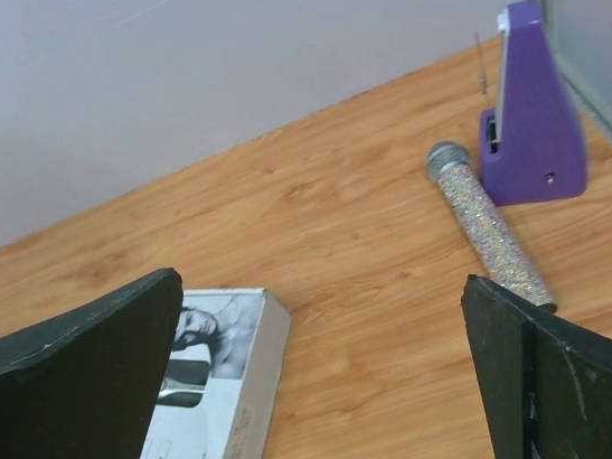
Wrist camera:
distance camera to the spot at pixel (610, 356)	8 cm
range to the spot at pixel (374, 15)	64 cm
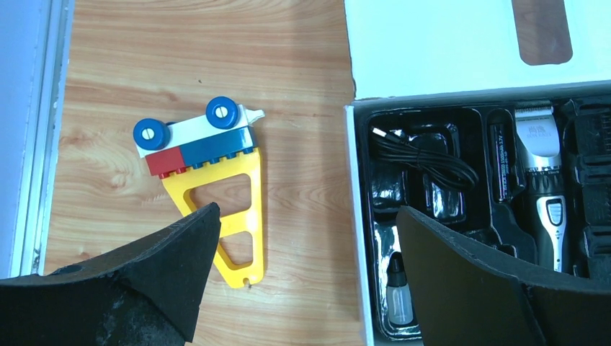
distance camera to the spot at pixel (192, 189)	32 cm
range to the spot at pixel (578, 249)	26 cm
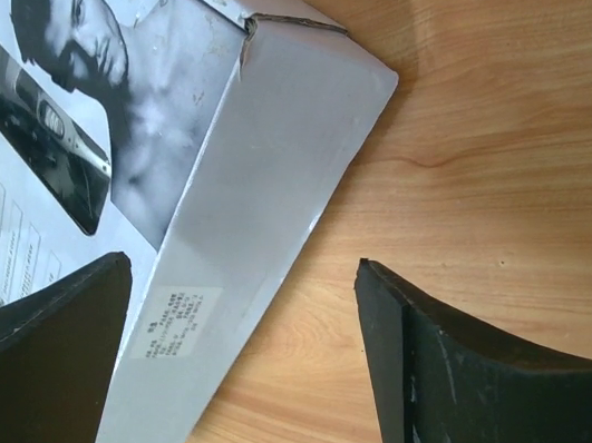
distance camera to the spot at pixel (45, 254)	23 cm
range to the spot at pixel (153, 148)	17 cm
